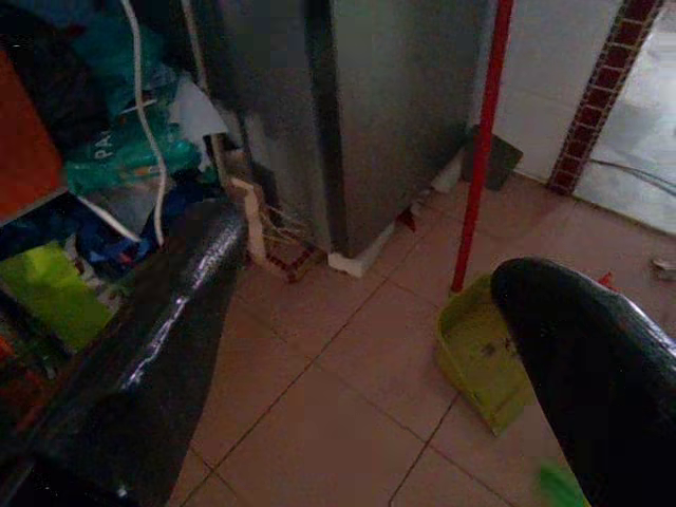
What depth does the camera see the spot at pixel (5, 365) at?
It's 70.9 centimeters away.
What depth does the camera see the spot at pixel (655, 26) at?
It's 92.8 centimeters away.
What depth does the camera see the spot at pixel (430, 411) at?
It's 86.4 centimeters away.
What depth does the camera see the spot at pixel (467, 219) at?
It's 76.7 centimeters away.
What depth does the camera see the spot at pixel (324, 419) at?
It's 86.6 centimeters away.
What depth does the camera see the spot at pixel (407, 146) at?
It's 99.7 centimeters away.
